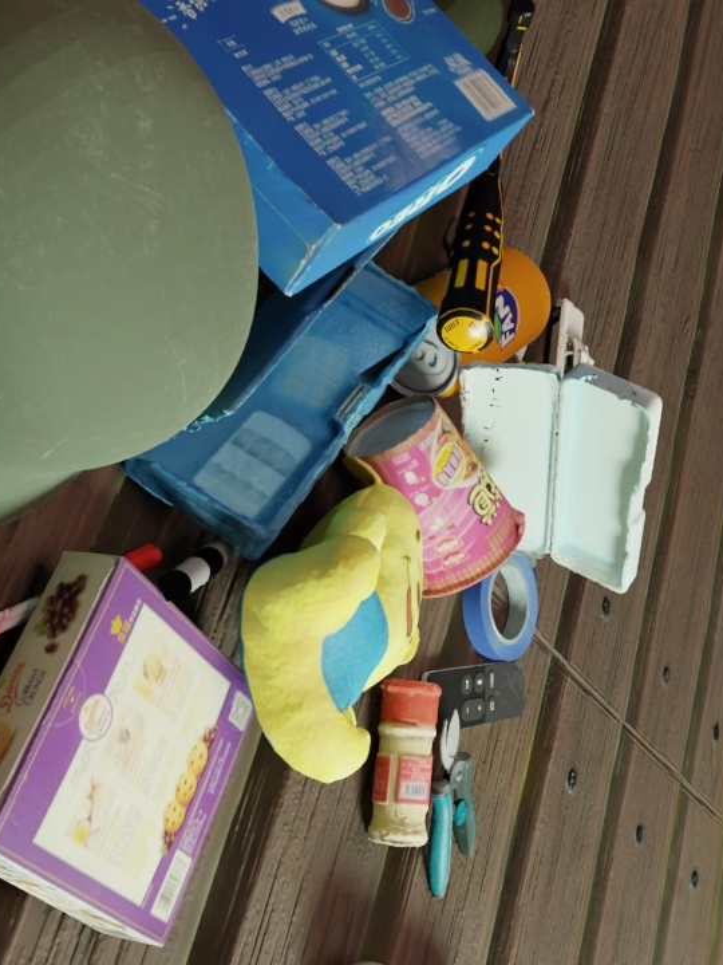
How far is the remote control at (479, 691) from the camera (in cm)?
93.9
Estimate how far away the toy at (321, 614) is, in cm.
70.7
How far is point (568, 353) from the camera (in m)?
1.04
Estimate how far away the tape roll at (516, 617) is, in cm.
96.8
